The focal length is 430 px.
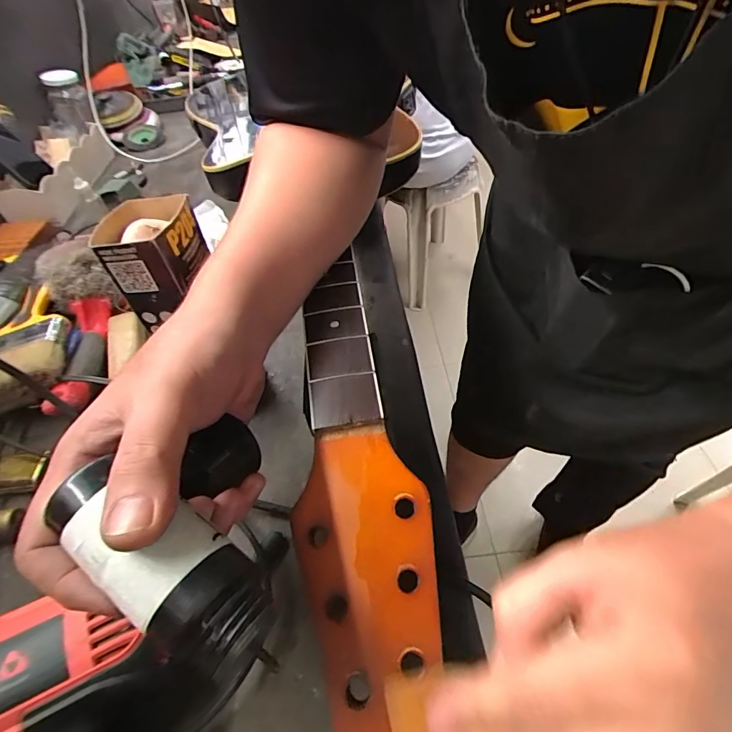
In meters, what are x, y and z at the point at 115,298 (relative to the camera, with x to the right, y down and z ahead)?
(-0.285, -0.077, 0.490)

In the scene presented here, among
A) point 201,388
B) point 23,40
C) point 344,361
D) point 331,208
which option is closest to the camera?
point 201,388

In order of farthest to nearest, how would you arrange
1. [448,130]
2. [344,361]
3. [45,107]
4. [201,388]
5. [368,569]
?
[448,130], [45,107], [344,361], [368,569], [201,388]

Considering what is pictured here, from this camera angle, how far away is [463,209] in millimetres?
1710

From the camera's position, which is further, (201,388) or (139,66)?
(139,66)

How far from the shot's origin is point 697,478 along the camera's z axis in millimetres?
1035

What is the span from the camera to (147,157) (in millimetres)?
832

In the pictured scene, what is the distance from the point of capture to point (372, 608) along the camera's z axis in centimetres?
21.2

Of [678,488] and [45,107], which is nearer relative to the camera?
[45,107]

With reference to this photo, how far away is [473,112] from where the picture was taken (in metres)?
0.266

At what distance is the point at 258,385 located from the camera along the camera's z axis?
266 millimetres

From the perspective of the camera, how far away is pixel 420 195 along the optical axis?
50.34 inches

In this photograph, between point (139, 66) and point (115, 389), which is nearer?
point (115, 389)

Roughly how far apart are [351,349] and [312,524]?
0.381ft

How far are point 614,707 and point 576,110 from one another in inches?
9.47

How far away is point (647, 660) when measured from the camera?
0.144 m

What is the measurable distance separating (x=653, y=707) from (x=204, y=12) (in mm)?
1806

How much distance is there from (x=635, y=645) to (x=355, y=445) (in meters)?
0.152

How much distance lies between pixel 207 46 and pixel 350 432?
137.1 cm

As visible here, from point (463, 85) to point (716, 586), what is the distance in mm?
274

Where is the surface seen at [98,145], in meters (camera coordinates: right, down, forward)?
(-0.479, -0.395, 0.772)

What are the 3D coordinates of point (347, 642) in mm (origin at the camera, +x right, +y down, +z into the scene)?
(-9, 133, 207)

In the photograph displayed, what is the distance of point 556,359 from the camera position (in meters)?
0.519
